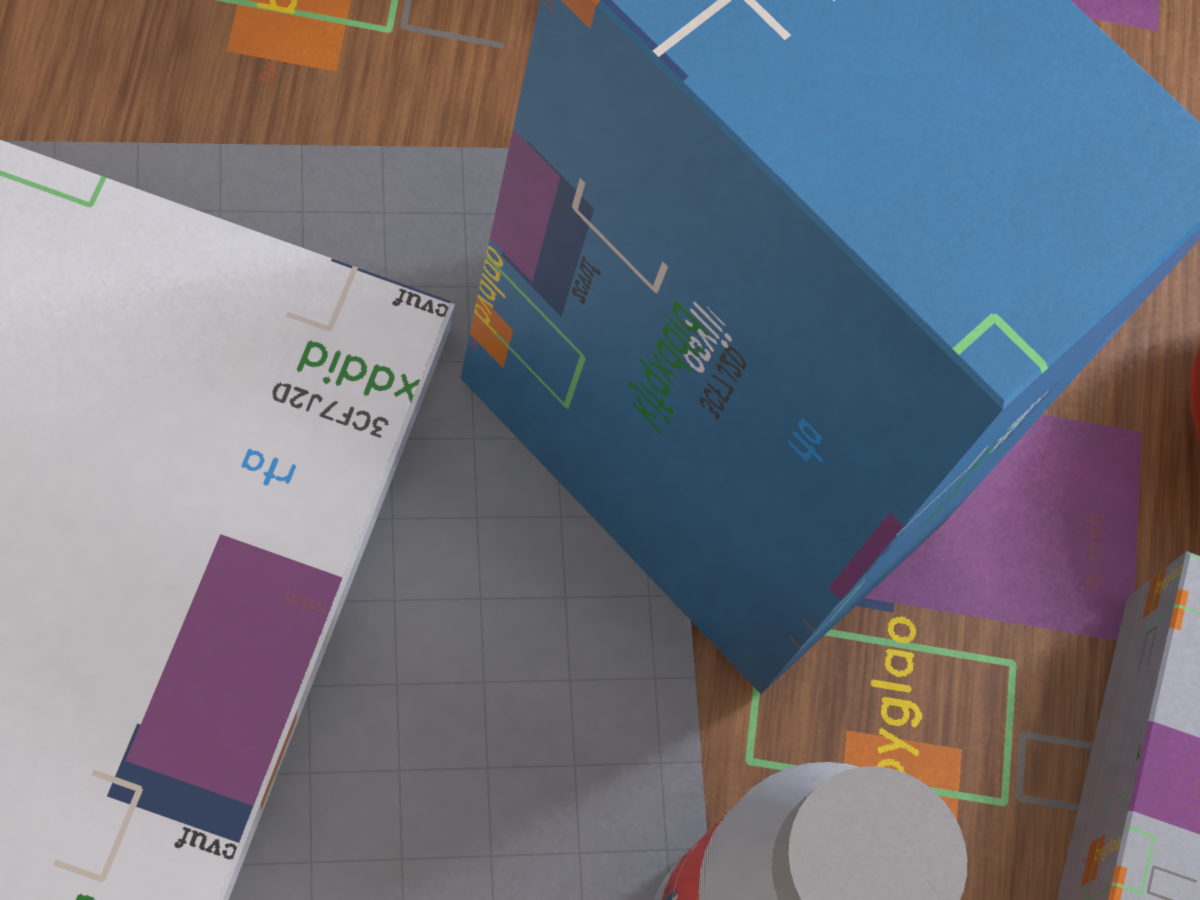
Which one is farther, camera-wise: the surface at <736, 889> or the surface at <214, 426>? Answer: The surface at <214, 426> is farther.
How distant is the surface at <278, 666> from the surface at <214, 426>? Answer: Looks like 54 millimetres.
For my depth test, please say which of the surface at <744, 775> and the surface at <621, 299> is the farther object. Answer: I think the surface at <744, 775>.
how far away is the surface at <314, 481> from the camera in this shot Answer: Roughly 455 millimetres from the viewpoint.
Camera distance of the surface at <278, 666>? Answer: 440 millimetres or so.
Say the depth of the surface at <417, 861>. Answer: 445 millimetres, roughly.
